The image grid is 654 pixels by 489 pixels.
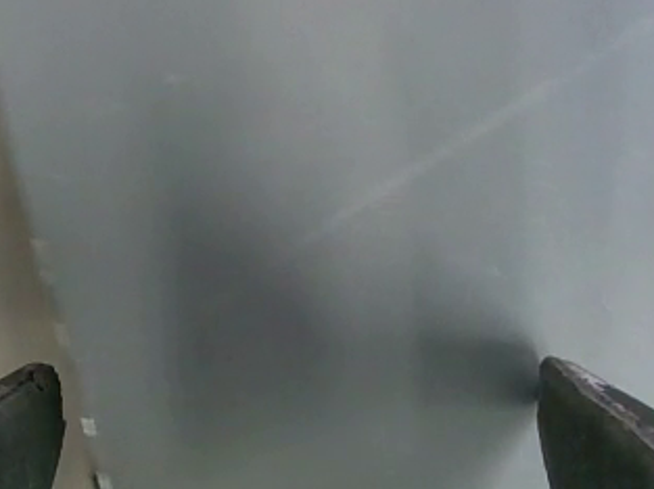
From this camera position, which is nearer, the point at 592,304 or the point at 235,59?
the point at 235,59

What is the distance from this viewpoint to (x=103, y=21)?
0.121 m

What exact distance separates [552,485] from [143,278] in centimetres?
7.8

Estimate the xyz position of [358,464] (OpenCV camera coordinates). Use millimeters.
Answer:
(6, 40, 146)

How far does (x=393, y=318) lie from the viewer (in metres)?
0.144

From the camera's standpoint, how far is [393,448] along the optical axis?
0.147m

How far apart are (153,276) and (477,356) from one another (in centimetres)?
6.1

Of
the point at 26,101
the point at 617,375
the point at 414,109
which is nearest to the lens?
the point at 26,101

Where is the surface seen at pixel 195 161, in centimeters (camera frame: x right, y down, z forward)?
(-2.1, -1.3, 12.9)

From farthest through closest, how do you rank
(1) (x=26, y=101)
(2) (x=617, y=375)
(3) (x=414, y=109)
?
1. (2) (x=617, y=375)
2. (3) (x=414, y=109)
3. (1) (x=26, y=101)

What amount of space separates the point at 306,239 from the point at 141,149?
31 mm

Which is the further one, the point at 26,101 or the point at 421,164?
the point at 421,164

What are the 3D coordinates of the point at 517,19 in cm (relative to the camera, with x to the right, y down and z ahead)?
(3.2, -3.8, 14.3)

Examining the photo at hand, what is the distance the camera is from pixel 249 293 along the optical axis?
0.442ft

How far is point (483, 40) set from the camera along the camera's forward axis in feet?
0.464

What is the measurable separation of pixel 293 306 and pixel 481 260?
0.116 ft

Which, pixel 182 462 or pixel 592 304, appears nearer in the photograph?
pixel 182 462

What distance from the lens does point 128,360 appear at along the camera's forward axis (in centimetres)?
12.9

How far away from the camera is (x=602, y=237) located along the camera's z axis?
15.4cm

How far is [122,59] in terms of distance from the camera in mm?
123

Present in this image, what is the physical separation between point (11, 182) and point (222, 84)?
0.176 ft

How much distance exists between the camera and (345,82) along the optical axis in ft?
0.443

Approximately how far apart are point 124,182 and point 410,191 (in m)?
0.048
